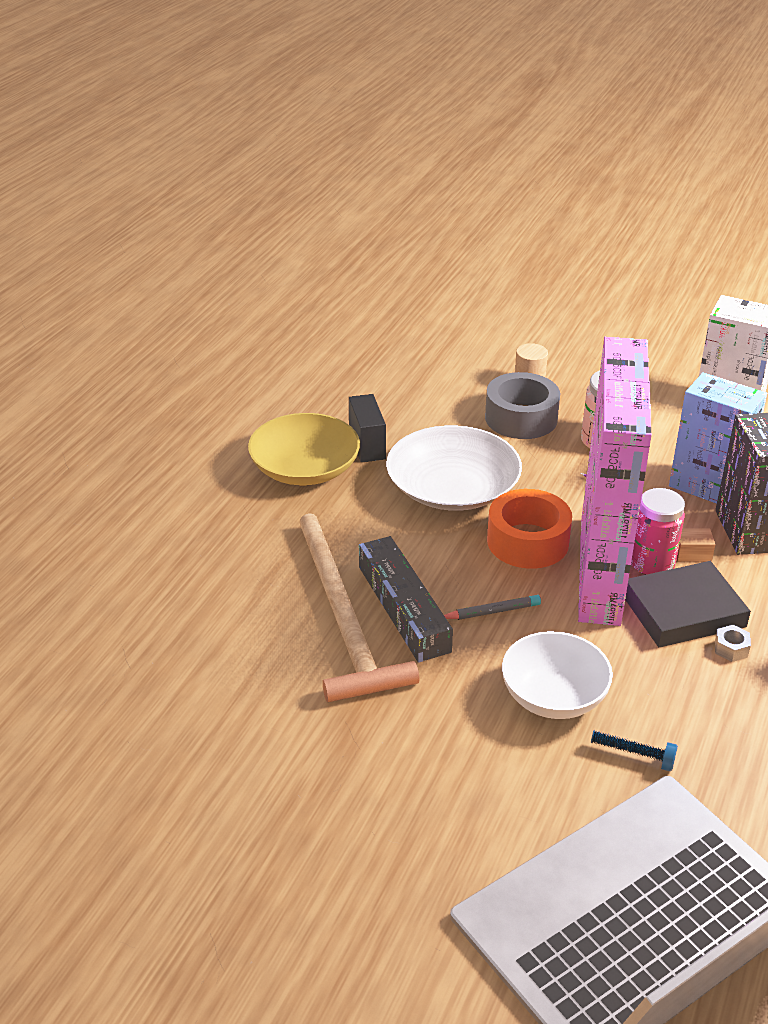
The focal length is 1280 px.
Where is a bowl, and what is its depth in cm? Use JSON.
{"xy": [304, 448], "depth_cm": 187.4}
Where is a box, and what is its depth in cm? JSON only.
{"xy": [737, 343], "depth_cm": 186.4}
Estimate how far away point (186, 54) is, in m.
3.223
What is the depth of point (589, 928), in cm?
123.4
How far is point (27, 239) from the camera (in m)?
2.412
